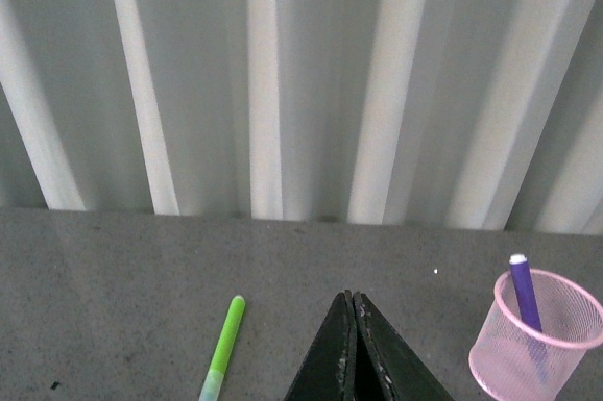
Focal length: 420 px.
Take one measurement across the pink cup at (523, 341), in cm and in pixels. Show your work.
Physical size ≈ 12.6 cm
Edge pixels: (484, 388), (573, 283)
Size in pixels = √((573 - 484)² + (388 - 283)²) = 138 px
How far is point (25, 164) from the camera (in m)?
0.597
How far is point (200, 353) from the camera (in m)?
0.405
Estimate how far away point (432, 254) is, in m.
0.568
